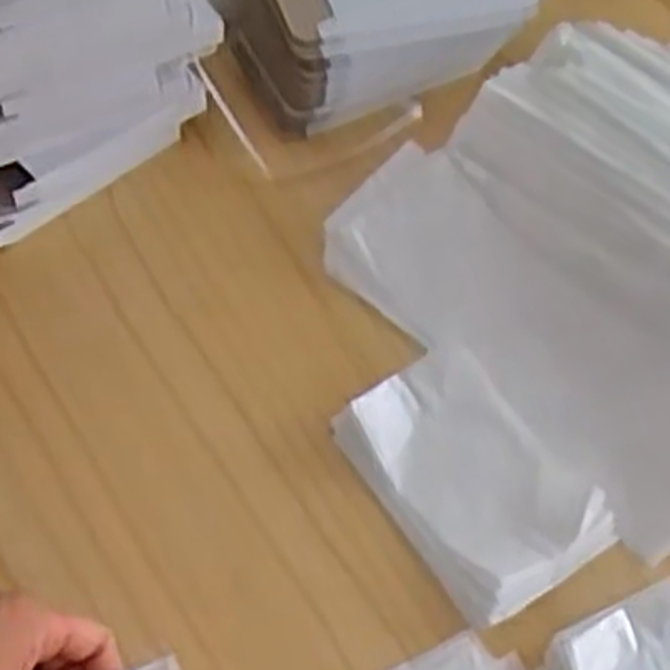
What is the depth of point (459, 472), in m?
0.592
